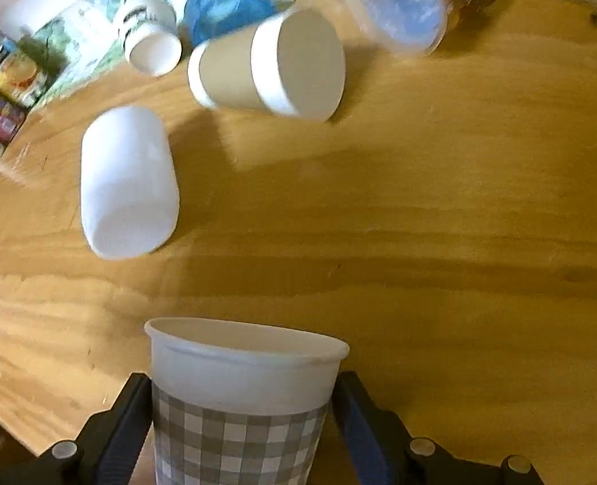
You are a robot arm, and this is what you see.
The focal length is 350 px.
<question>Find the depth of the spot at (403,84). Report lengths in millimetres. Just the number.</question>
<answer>210</answer>
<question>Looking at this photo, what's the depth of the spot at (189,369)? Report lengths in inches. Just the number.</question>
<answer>3.4</answer>
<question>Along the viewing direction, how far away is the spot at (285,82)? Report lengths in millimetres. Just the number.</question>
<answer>171</answer>
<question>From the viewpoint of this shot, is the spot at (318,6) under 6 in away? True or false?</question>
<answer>false</answer>
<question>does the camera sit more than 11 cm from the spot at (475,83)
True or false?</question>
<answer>true</answer>
